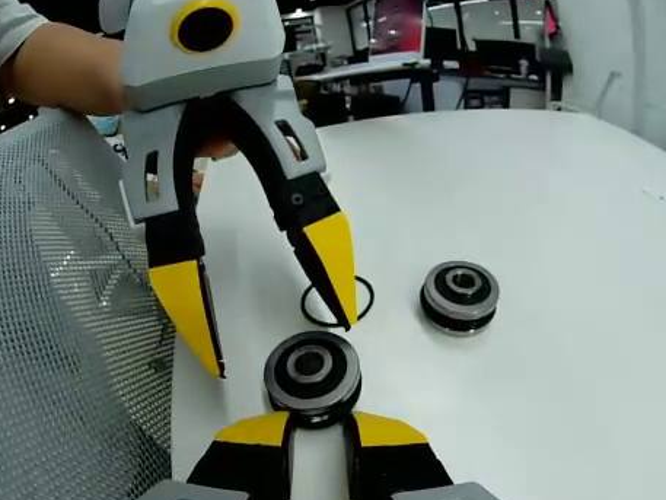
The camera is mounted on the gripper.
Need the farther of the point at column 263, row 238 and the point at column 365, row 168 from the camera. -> point at column 365, row 168
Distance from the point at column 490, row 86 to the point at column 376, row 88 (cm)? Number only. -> 99.4
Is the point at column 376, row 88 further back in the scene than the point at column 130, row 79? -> yes
